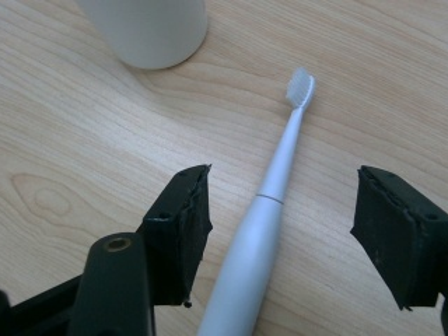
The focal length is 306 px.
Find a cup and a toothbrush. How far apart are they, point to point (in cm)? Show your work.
Cup: at (150, 32), depth ≈ 17.0 cm
Toothbrush: at (269, 195), depth ≈ 16.3 cm
Offset in the image plane ≈ 11.2 cm
Depth offset = 17.0 − 16.3 = 0.7 cm
Distance = √(offset in the image plane² + depth offset²) = √(11.2² + 0.7²) = 11.2 cm
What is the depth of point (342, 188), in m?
0.175
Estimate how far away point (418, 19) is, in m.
0.210
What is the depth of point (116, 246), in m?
0.067
